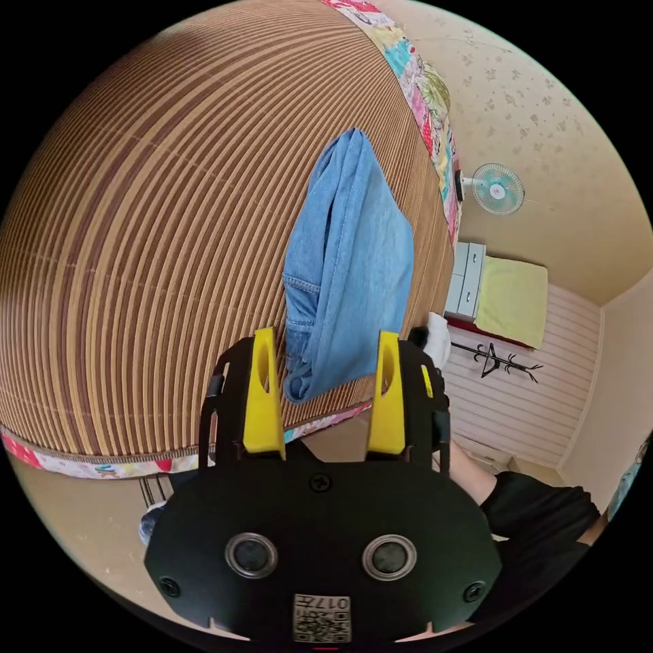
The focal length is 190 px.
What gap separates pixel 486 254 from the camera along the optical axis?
1.811m

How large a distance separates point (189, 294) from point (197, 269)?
0.70 inches

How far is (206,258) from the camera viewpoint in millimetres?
112

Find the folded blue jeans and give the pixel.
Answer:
(349, 272)

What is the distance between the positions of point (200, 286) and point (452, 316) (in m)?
2.473

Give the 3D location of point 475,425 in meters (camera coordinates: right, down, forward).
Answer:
(1.918, 1.219, 1.919)

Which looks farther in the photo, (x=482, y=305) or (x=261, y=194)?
(x=482, y=305)

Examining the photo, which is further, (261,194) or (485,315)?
(485,315)

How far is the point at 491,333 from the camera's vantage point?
6.108 feet

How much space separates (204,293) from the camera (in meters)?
0.119

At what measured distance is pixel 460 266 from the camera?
185.6cm

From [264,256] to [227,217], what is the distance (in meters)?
0.044

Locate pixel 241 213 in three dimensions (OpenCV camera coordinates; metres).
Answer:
(-0.065, -0.088, 0.118)

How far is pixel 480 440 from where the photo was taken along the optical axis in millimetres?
1834

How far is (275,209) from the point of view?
0.446ft

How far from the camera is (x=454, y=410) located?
6.957 ft

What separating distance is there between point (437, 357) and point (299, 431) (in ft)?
2.028
